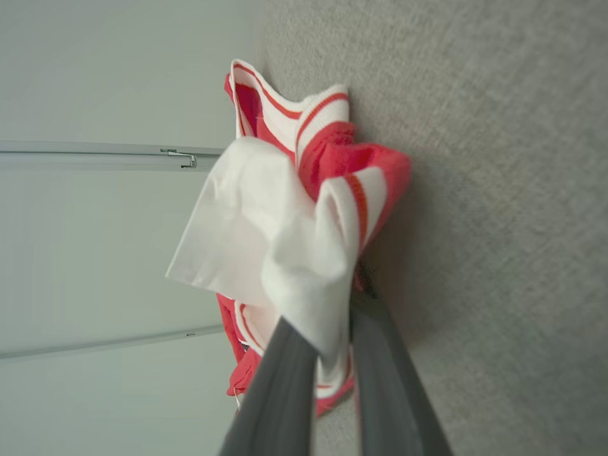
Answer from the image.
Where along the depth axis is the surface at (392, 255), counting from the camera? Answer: I'd estimate 103 millimetres.
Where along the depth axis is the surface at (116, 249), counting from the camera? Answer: I'd estimate 791 millimetres.
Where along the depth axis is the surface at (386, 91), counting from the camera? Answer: I'd estimate 93 millimetres.
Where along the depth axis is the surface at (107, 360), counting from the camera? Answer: I'd estimate 1064 millimetres.
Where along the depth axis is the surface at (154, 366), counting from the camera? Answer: I'd estimate 1097 millimetres.
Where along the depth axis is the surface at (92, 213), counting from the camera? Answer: I'd estimate 701 millimetres.
